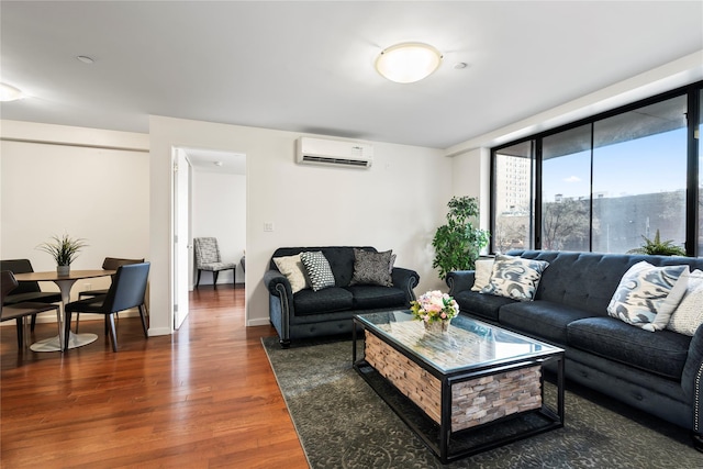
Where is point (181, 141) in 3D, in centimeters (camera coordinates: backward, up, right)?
(-362, 108, -196)

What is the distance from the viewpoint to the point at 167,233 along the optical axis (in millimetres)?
3570

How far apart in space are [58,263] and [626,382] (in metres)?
4.87

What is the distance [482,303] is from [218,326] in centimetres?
308

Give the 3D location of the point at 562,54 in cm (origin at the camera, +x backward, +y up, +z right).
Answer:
(-228, 131, 154)

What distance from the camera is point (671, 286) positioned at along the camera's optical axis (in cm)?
204

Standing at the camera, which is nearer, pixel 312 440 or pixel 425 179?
pixel 312 440

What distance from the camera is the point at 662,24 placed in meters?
1.95

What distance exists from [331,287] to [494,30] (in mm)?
2718

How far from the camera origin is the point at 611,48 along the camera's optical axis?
220cm

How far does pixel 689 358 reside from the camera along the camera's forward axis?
1671mm

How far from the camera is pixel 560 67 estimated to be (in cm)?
246

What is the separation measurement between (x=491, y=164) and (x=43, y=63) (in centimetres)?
491

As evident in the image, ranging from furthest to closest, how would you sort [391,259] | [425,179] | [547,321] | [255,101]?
[425,179] → [391,259] → [255,101] → [547,321]

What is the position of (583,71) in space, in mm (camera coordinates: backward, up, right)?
(-2525, 1311, 1873)

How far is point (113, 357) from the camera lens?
2.89 metres

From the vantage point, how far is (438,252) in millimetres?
4625

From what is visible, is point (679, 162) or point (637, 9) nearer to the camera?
point (637, 9)

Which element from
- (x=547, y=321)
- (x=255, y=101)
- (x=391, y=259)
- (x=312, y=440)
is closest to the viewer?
(x=312, y=440)

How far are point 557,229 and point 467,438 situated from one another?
2864 mm

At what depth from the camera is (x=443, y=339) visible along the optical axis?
2.06m

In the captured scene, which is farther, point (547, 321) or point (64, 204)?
point (64, 204)

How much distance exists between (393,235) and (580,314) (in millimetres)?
2555
